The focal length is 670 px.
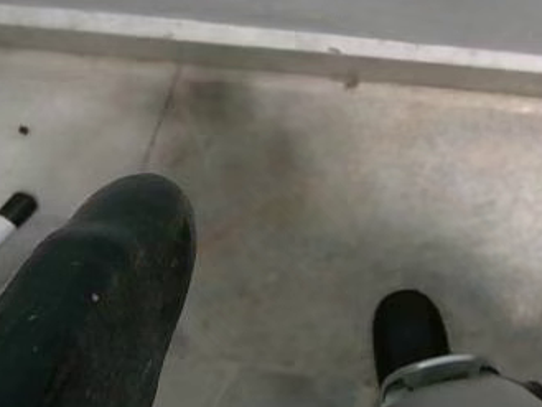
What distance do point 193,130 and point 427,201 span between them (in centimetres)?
23.7

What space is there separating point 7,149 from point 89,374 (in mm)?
658

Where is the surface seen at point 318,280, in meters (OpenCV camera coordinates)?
(0.047, 0.073, 0.637)

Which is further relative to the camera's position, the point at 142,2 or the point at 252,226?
the point at 252,226

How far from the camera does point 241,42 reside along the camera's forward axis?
1.887ft

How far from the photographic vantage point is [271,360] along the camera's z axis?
0.64 m

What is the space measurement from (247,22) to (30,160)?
269mm

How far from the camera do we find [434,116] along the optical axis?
0.62 m

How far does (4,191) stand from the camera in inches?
26.69

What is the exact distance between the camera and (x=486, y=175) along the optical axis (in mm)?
612

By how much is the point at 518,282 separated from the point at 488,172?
0.354 ft

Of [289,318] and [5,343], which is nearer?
[5,343]

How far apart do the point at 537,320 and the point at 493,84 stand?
22.5 cm

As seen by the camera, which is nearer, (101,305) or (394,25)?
(101,305)

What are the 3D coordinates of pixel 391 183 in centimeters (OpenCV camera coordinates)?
(11.7, -2.0, 62.9)

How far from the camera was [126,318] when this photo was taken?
77 millimetres

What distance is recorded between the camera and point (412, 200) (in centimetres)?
62.6

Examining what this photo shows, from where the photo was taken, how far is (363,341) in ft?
2.06

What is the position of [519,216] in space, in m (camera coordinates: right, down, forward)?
(0.236, 0.013, 0.607)

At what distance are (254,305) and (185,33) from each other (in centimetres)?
25.9

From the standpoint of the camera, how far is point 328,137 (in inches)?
25.16

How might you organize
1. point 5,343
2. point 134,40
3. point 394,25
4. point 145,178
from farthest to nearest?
point 134,40
point 394,25
point 145,178
point 5,343

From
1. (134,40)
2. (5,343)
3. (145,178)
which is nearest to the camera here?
(5,343)
